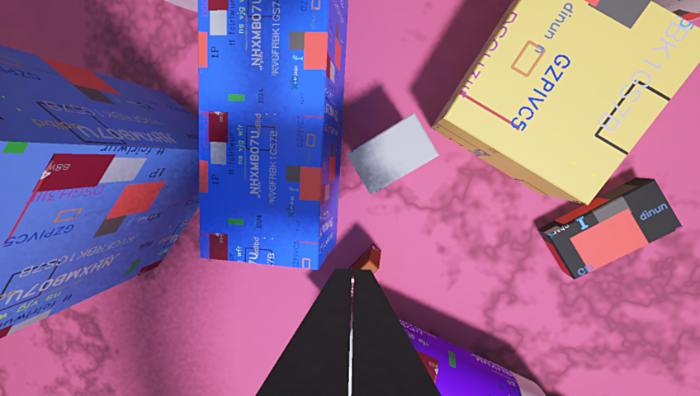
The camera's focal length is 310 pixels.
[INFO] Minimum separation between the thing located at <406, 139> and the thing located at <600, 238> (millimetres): 94
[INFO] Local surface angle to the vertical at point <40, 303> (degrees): 0
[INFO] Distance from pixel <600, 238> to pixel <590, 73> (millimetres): 110
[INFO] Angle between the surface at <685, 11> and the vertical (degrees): 6
